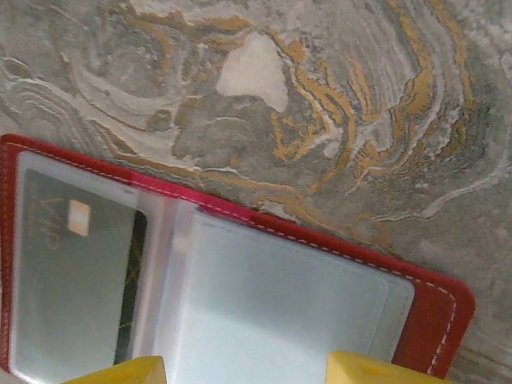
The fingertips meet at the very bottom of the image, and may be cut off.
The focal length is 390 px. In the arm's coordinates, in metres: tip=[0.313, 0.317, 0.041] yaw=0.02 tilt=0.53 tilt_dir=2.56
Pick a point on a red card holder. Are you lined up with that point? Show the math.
Red card holder: at (443, 304)
Spot straight below the gripper: (279, 336)
Gap right in the picture ≈ 0.041 m
Gap up in the picture ≈ 0.014 m
Picture right, in the arm's axes = (cos(yaw), sin(yaw)) = (cos(0.02), sin(0.02)) = (1.000, 0.020)
Picture up, in the arm's axes = (-sin(yaw), cos(yaw)) = (-0.020, 1.000)
Move = gap right · picture right + gap up · picture up = 0.041 · (1.000, 0.020) + 0.014 · (-0.020, 1.000) = (0.041, 0.015) m
New position = tip + move = (0.313, 0.317) + (0.041, 0.015) = (0.354, 0.332) m
Distance to move = √(0.041² + 0.015²) = 0.044 m
Lined up (within 0.02 m)? 0.044 ≥ 0.02, so no
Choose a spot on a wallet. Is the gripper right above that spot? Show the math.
Wallet: at (126, 264)
Spot straight below the gripper: (279, 336)
Gap right in the picture ≈ -0.057 m
Gap up in the picture ≈ 0.016 m
Picture right, in the arm's axes = (cos(yaw), sin(yaw)) = (cos(0.02), sin(0.02)) = (1.000, 0.020)
Picture up, in the arm's axes = (-sin(yaw), cos(yaw)) = (-0.020, 1.000)
Move = gap right · picture right + gap up · picture up = -0.057 · (1.000, 0.020) + 0.016 · (-0.020, 1.000) = (-0.057, 0.015) m
New position = tip + move = (0.313, 0.317) + (-0.057, 0.015) = (0.256, 0.332) m
Distance to move = √((-0.057)² + 0.015²) = 0.059 m
Lined up (within 0.02 m)? 0.059 ≥ 0.02, so no
